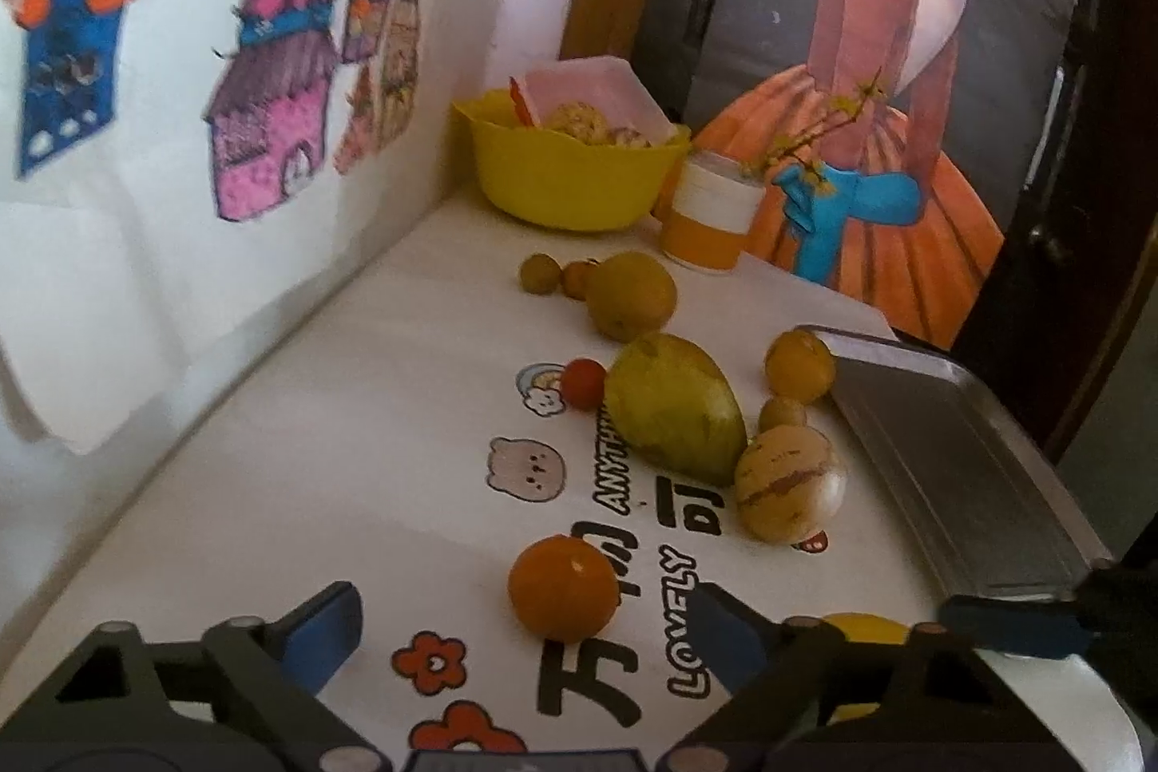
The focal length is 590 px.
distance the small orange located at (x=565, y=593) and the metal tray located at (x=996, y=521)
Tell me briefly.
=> roughly 30.7 cm
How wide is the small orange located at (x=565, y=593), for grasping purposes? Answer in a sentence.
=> I'd estimate 3.2 cm.
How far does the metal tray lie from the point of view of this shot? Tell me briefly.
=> 28.1 cm, roughly.
